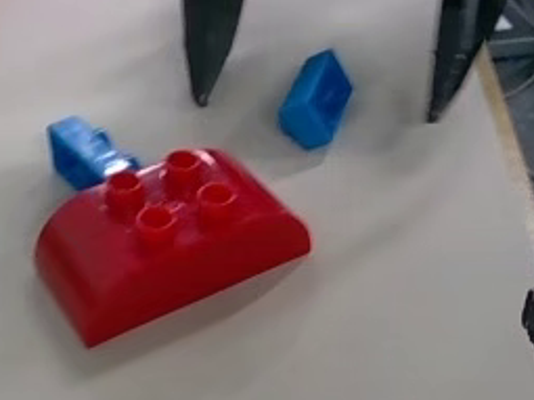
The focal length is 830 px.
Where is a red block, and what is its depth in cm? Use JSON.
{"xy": [160, 237], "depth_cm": 19.6}
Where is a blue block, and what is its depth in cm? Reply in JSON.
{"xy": [313, 105], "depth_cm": 25.3}
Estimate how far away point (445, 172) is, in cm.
24.9
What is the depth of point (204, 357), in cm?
20.4
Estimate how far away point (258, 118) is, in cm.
26.9
